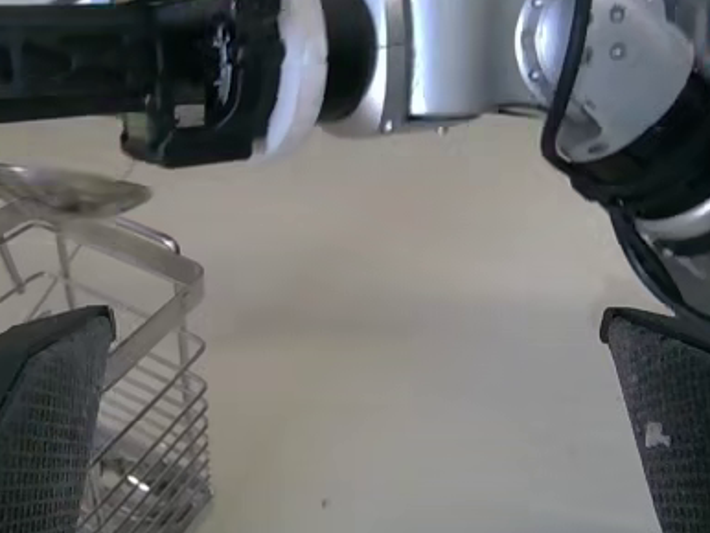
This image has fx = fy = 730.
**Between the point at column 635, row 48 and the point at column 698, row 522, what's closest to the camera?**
point at column 698, row 522

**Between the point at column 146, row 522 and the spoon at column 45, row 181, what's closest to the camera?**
spoon at column 45, row 181

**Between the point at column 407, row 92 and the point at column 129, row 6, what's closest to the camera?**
point at column 129, row 6

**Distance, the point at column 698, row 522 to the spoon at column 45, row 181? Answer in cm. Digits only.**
23.2

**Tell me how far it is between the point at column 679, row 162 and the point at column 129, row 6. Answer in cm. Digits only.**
18.7

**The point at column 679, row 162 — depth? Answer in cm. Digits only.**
25.9

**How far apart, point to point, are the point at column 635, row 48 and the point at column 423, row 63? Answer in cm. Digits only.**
6.8

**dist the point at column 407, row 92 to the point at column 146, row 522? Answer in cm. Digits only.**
20.7

